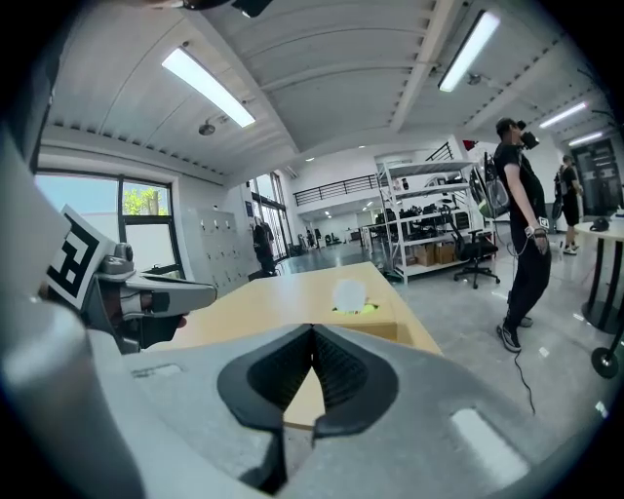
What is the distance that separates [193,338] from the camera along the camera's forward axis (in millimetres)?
404

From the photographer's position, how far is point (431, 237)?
1967mm

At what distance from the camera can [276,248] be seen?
4.64m

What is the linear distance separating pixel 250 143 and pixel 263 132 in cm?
36.0

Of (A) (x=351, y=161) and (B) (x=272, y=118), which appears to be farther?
(A) (x=351, y=161)

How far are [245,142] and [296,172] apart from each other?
8.907 feet

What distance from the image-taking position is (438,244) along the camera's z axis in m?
1.92

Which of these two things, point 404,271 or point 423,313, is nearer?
point 423,313

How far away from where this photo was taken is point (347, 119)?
1953mm

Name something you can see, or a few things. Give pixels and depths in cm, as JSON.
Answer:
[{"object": "box", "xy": [369, 328], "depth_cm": 24.3}]

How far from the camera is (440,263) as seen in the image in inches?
75.59

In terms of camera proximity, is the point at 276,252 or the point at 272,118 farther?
the point at 276,252

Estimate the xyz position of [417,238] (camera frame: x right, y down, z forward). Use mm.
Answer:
(1653, -204, 2054)

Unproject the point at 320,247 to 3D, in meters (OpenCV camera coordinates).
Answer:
(0.251, -0.146, 5.318)

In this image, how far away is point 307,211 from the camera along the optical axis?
4804 mm

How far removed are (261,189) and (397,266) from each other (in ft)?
14.08

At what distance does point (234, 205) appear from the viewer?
320.9 centimetres

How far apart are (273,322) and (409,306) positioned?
164.8 cm
